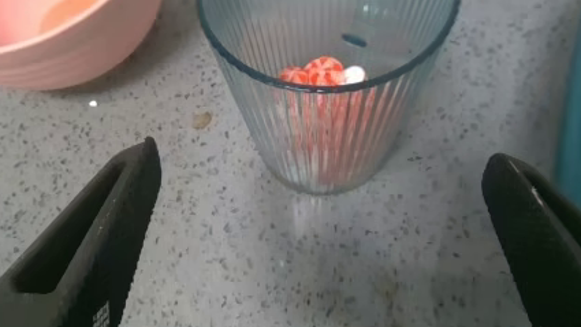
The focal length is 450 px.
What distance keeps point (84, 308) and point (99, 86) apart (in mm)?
212

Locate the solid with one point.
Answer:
(320, 75)

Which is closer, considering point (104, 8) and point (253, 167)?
point (104, 8)

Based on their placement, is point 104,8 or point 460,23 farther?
point 460,23

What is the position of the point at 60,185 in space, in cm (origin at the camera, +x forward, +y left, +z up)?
(23.7, 12.4, -1.2)

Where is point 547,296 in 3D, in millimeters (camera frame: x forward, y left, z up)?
(92, -54, -28)

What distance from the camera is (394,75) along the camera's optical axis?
129 mm

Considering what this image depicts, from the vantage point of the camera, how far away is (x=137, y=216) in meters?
0.10

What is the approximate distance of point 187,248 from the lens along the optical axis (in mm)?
219

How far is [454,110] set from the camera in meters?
0.24

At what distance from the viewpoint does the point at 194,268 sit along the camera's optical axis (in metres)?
0.21

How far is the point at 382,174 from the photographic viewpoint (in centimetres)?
23.0

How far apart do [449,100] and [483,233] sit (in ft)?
0.25

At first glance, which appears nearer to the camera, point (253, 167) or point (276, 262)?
point (276, 262)

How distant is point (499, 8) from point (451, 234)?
0.479 feet

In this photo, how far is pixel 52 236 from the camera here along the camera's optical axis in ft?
0.28

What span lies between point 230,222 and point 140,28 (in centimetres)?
11.2

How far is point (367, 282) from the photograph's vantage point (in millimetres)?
208
